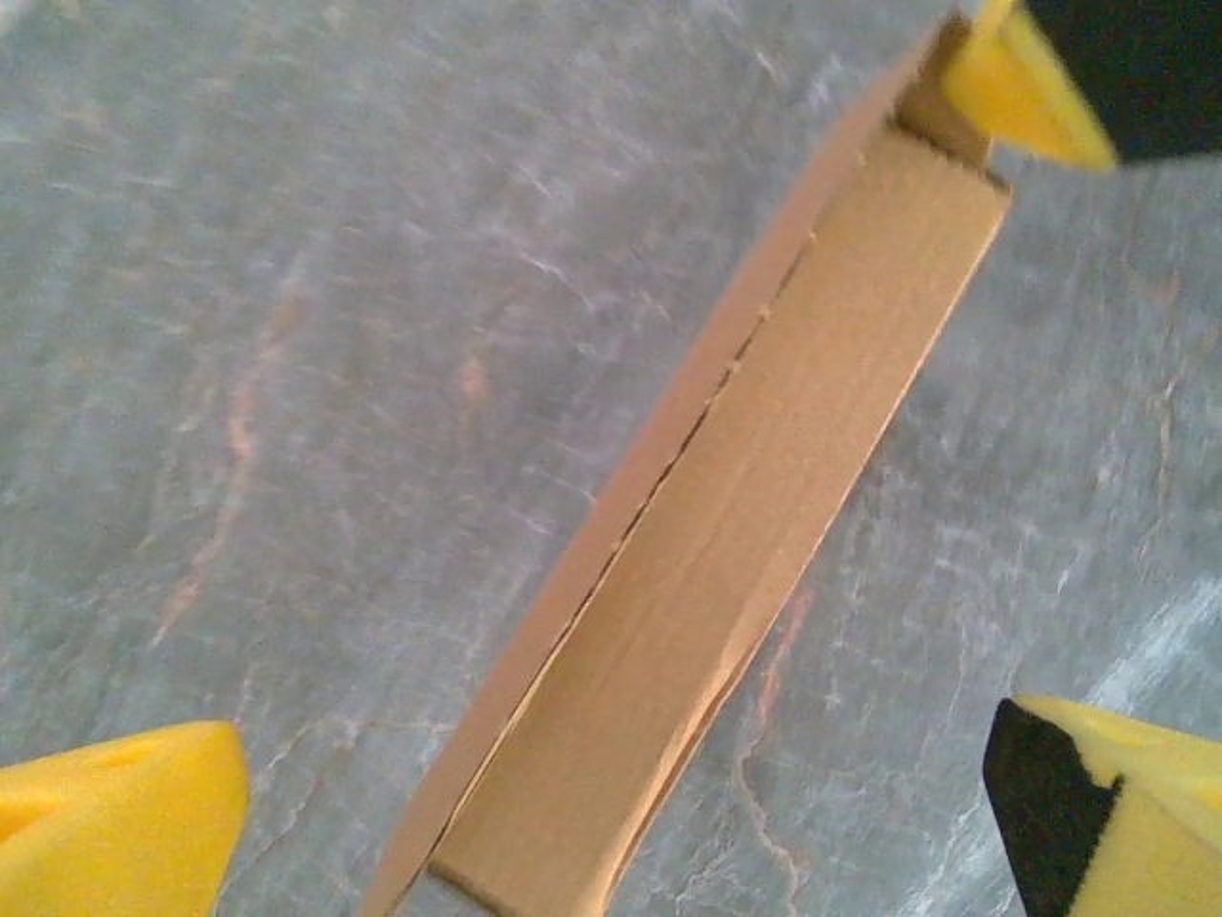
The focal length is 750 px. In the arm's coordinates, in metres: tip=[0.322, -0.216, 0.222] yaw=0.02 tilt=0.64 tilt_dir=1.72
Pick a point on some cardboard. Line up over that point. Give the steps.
Cardboard: pixel (652, 616)
Going straight down, the gripper lands at: (647, 678)
Error right in the picture ≈ 0.001 m
Error up in the picture ≈ 0.013 m
Picture right, in the arm's axes = (cos(yaw), sin(yaw)) = (cos(0.02), sin(0.02)) = (1.000, 0.020)
Picture up, in the arm's axes = (-sin(yaw), cos(yaw)) = (-0.020, 1.000)
Move = error right * picture right + error up * picture up = 0.001 * (1.000, 0.020) + 0.013 * (-0.020, 1.000) = (0.001, 0.013) m
Goal = tip + move = (0.322, -0.216) + (0.001, 0.013) = (0.323, -0.203) m
Distance to move = sqrt(0.001^2 + 0.013^2) = 0.013 m
Lined up before the move (within 0.02 m)? 0.013 < 0.02, so yes
